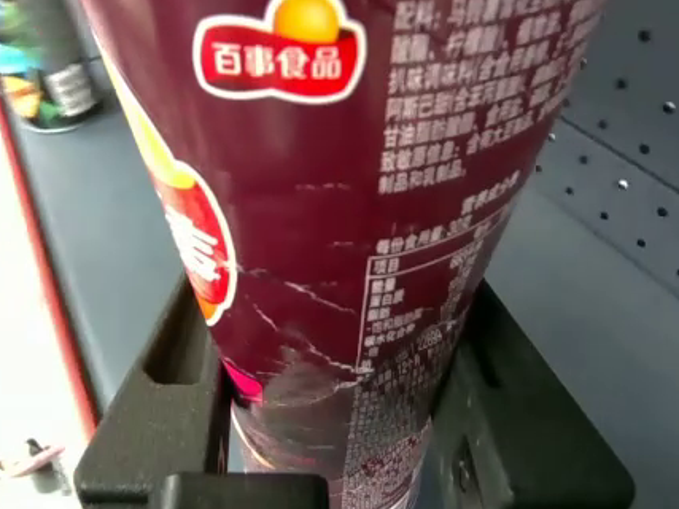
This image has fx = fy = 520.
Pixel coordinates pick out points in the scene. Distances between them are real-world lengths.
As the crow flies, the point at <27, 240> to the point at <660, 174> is 13.7 in.
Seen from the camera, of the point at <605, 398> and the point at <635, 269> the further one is the point at <635, 269>.
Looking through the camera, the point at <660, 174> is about 11.0 in away.
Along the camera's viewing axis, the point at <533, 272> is 12.1 in out.
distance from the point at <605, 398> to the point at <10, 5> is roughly 15.9 in
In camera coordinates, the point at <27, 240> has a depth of 11.9 in.
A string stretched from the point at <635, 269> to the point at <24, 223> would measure 14.1 in.
